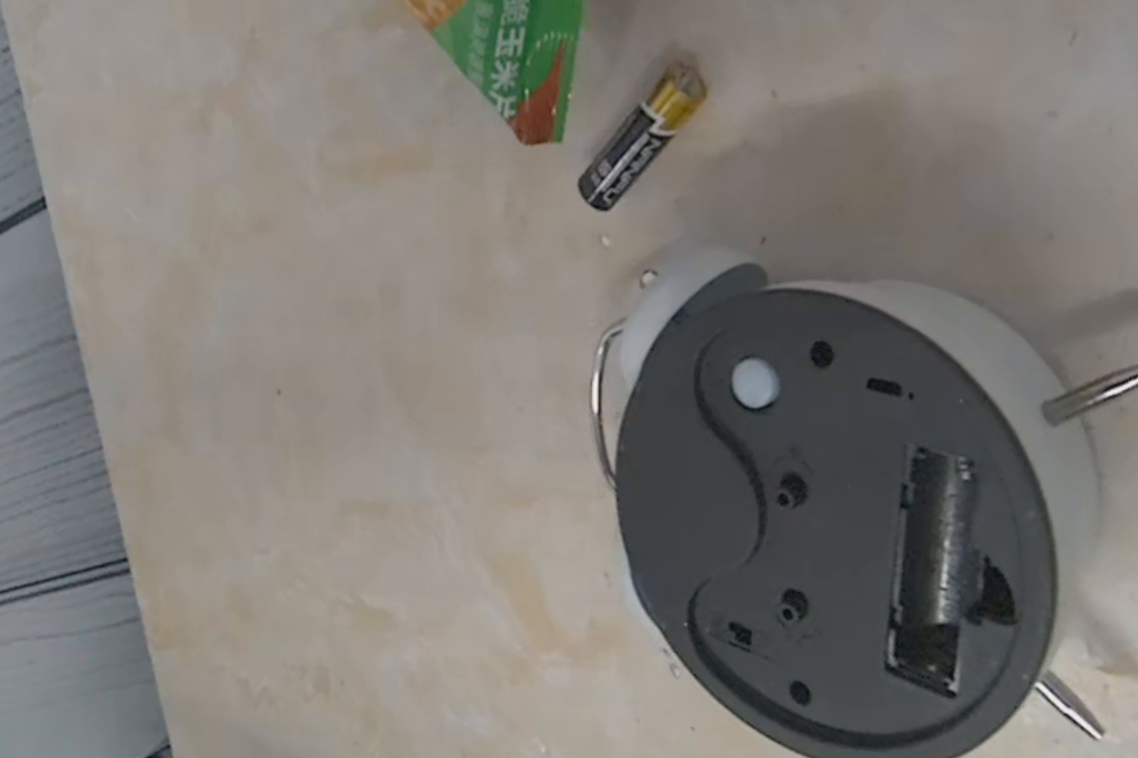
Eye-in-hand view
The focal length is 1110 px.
If the alarm were shoved to the left across the picture, would it head toward the edge or the middle?
The middle
With y measured downward from the top of the image, whose center has the lower y number, the battery at (647,135) or the alarm?
The battery
